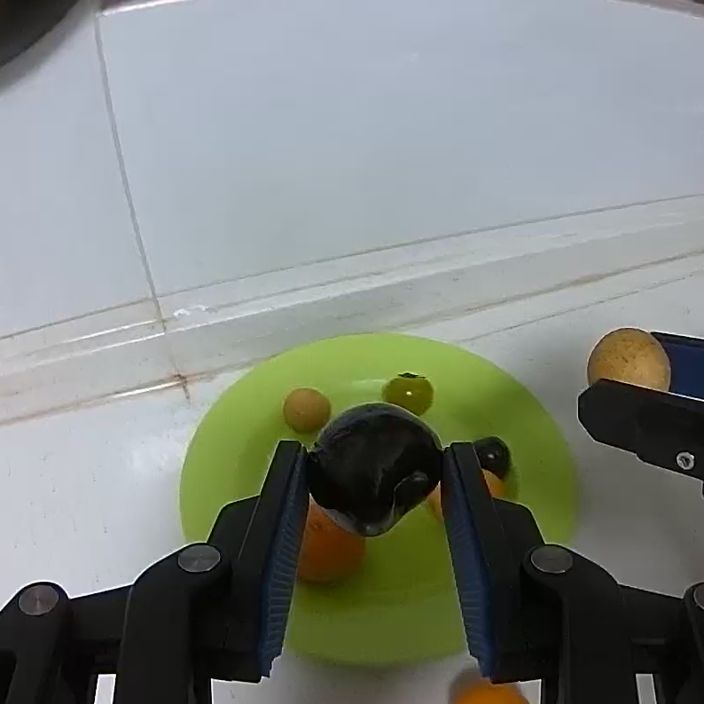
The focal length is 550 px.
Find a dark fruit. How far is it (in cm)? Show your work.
Location: (378, 459)
Edge pixels: (324, 508), (420, 421)
Apparent size = √((420 - 324)² + (508 - 421)²) = 130 px
Physical size ≈ 2.8 cm
Depth = focal length × physical size / apparent size = 550 × 2.8 / 130 = 11.8 cm
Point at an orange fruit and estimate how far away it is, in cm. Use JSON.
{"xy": [333, 551], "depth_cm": 23.7}
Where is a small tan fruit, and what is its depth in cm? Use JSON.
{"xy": [629, 355], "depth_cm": 14.3}
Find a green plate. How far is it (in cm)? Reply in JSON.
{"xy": [397, 611], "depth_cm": 23.3}
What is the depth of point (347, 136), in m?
0.316
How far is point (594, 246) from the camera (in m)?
0.437
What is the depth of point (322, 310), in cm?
37.4
